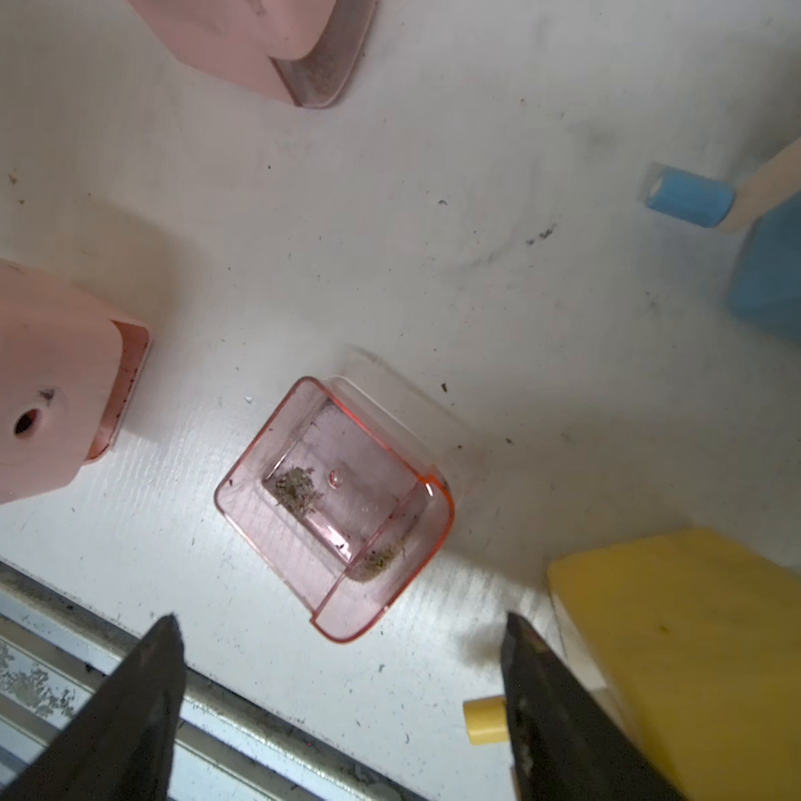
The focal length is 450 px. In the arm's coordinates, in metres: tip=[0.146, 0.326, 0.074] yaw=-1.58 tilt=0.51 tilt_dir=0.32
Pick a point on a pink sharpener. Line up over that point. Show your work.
Pink sharpener: at (343, 510)
Where the gripper would land: (373, 551)
Gap right in the picture: about -0.011 m
Gap up in the picture: about 0.014 m
Picture right, in the arm's axes = (cos(yaw), sin(yaw)) = (cos(-1.58), sin(-1.58)) = (-0.009, -1.000)
Picture up, in the arm's axes = (-sin(yaw), cos(yaw)) = (1.000, -0.009)
Move = gap right * picture right + gap up * picture up = -0.011 * (-0.009, -1.000) + 0.014 * (1.000, -0.009) = (0.014, 0.011) m
New position = tip + move = (0.146, 0.326) + (0.014, 0.011) = (0.160, 0.337) m
Distance to move = sqrt(0.014^2 + 0.011^2) = 0.018 m
Lined up already (within 0.02 m)? 0.018 < 0.02, so yes
